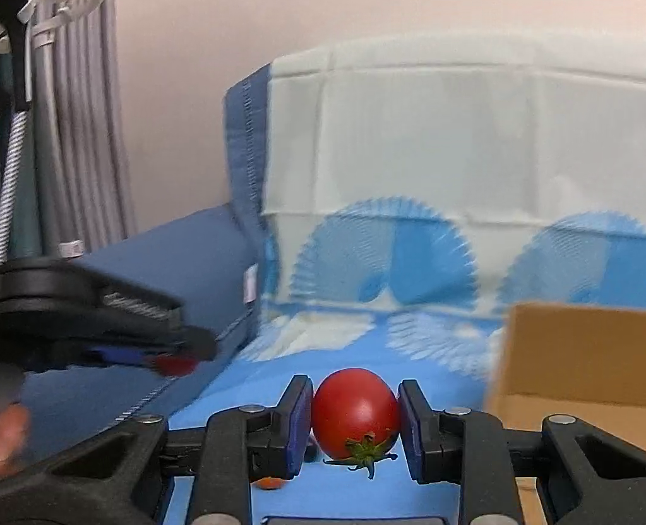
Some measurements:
I want to know how far the surface at column 430, row 386 is from the camera. In mm, please. Just the number.
514

Where along the depth axis is the surface at column 88, row 7, counting from the camera, in mm? Just the number.
648

What depth would a depth sensor at the camera report for the surface at column 403, row 217, in mm? Just the number.
657

